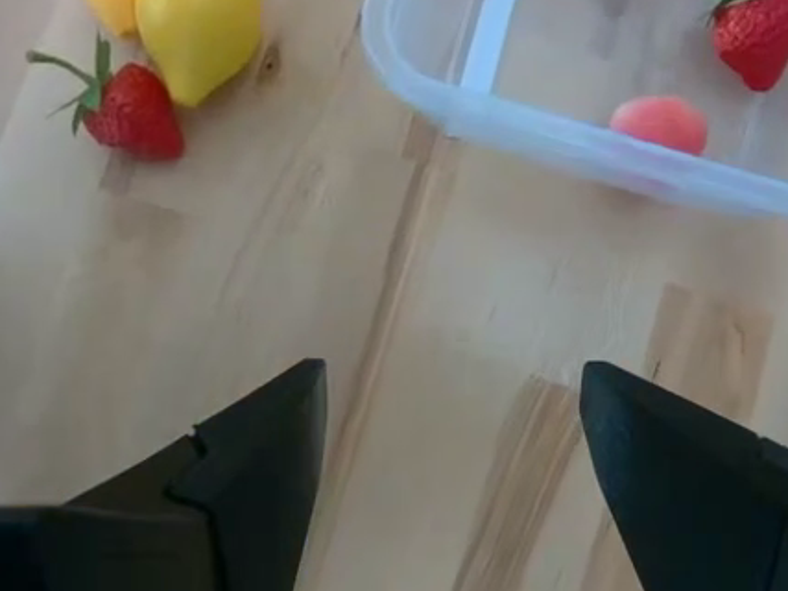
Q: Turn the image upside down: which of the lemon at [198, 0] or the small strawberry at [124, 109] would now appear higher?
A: The small strawberry
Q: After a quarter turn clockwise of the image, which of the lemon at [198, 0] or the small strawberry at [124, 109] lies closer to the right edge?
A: The lemon
